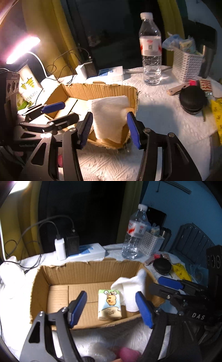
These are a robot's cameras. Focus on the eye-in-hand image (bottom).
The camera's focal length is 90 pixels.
* **the folded white cloth at (130, 291) z-depth (metres):** 0.154
* **shallower of the spot at pixel (88, 224) and the open cardboard box at (41, 286):** open cardboard box at (41, 286)
* **the small tissue pack at (108, 305) distance from lens (metres):** 0.161
* **the spot at pixel (72, 298) to the small tissue pack at (108, 305) dist (metres):** 0.088
* **the spot at pixel (64, 278) range from camera (metres):** 0.183
* **sensor-to-spot at pixel (72, 263) distance (metres):** 0.168
* **sensor-to-spot at pixel (55, 299) distance (metres):** 0.160
